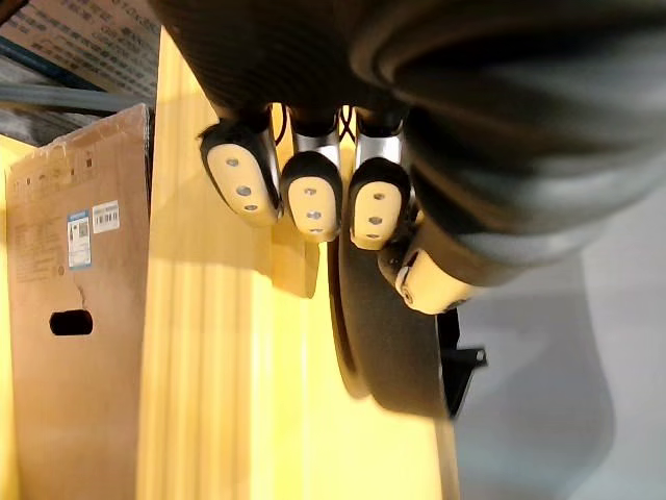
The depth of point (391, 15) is 4.2 cm.
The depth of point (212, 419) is 8.0 cm.
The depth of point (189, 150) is 9.6 cm.
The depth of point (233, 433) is 7.8 cm.
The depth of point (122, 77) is 58.3 cm.
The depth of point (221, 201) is 9.1 cm.
